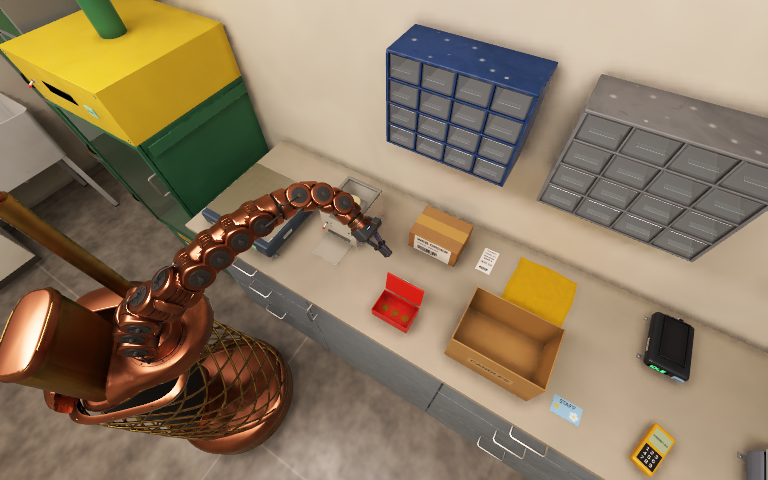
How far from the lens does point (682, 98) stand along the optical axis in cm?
75.3

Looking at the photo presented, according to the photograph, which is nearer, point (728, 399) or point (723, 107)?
point (723, 107)

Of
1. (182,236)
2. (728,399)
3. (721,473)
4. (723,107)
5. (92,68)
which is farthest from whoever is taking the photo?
(182,236)

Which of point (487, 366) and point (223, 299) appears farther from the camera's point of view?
point (223, 299)

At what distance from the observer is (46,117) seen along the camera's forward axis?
253.5cm

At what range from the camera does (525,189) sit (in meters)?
1.178

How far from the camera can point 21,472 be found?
172.2 cm

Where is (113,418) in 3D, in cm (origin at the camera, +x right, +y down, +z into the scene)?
(-86.3, 56.9, 109.5)

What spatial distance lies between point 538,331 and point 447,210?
60.8cm

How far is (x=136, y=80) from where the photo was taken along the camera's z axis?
3.896ft

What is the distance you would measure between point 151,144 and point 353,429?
1.626 meters

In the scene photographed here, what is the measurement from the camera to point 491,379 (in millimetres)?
1076

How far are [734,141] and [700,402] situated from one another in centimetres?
83.3

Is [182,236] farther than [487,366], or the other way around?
[182,236]

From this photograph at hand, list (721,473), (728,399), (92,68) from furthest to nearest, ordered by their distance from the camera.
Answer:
(92,68)
(728,399)
(721,473)

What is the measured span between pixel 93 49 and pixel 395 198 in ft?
4.107

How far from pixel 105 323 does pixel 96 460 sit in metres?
1.166

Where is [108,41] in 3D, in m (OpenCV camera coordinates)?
(-1.031, -0.743, 1.285)

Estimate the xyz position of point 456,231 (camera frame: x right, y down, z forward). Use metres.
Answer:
(0.273, -0.032, 1.294)

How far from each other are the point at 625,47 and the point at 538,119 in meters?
0.253

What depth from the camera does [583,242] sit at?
1212 mm

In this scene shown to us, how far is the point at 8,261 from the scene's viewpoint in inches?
86.82

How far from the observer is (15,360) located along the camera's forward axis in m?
0.865
